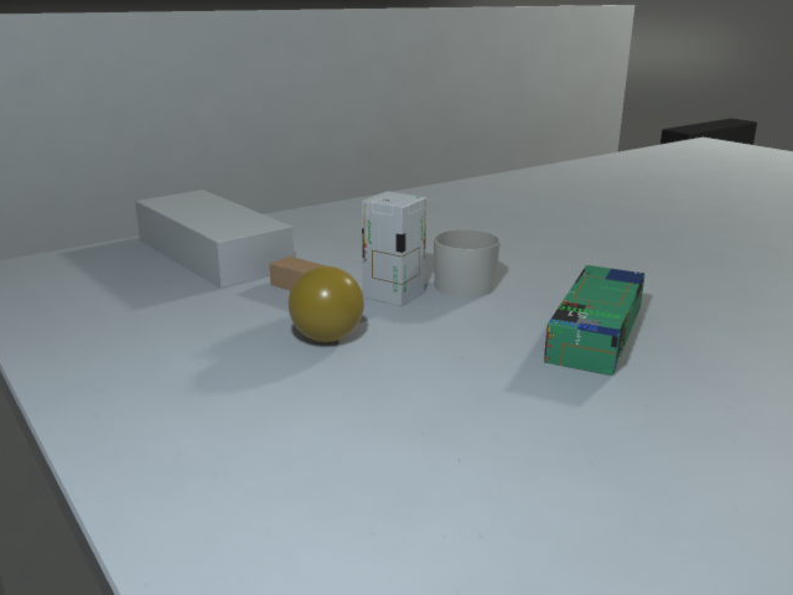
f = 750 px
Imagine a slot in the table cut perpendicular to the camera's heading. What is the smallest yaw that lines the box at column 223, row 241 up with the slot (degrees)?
about 50 degrees
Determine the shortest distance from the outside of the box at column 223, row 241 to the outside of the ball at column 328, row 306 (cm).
about 13.8 centimeters
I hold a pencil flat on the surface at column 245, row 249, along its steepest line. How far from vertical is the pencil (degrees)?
about 0 degrees
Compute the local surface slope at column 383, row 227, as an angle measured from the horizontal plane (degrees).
about 90 degrees
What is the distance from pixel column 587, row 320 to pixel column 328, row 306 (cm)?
about 21.5 centimeters
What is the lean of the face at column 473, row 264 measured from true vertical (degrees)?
about 2 degrees
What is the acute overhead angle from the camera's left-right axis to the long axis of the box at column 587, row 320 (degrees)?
about 66 degrees
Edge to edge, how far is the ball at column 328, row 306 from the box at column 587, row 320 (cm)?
about 15.8 centimeters
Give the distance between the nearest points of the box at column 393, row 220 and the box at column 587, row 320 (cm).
about 15.1 centimeters
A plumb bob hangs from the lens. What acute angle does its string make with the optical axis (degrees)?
about 68 degrees
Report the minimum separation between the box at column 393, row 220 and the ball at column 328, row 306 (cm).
about 6.5 centimeters
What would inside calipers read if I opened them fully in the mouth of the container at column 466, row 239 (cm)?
about 6.5 centimeters
